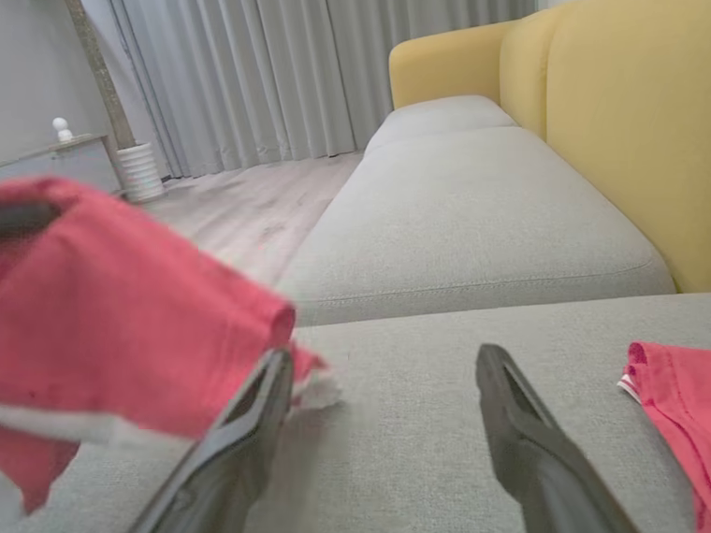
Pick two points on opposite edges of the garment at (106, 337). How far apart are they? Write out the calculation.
True size ≈ 14.4 cm
Edges: (6, 514), (168, 229)
Size in pixels = sqrt((168 - 6)^2 + (514 - 229)^2) = 328 px
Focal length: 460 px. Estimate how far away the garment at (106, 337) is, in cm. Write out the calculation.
Distance from the camera = focal length * true size / size in pixels = 460 * 14.4 / 328 = 20.2 cm
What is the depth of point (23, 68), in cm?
252.8
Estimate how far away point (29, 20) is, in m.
2.556
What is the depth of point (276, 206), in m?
2.494
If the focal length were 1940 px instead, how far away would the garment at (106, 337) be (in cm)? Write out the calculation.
Distance from the camera = focal length * true size / size in pixels = 1940 * 14.4 / 328 = 85.2 cm
